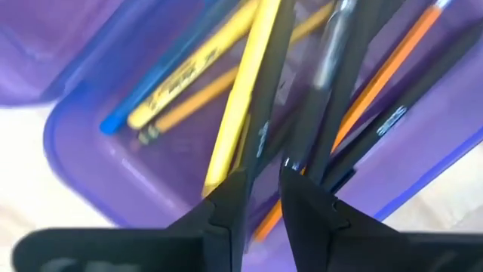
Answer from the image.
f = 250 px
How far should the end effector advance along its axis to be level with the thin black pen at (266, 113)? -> Around 1.5 cm to go.
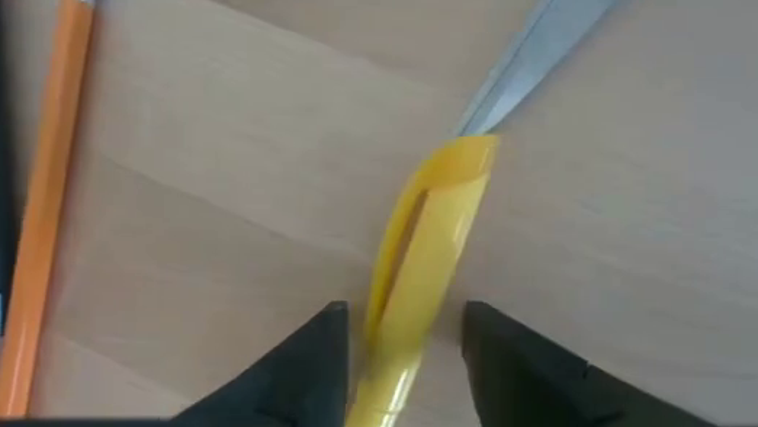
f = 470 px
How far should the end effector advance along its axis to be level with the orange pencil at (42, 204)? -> Around 1.4 cm to go.
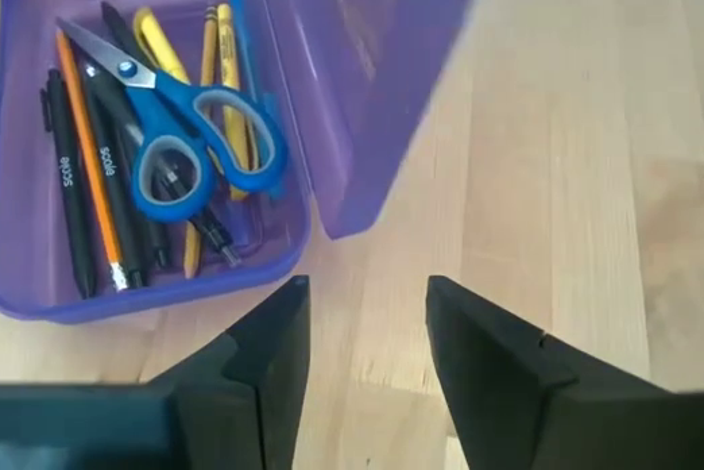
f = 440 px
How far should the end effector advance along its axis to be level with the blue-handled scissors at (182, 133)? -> Around 10.5 cm to go.
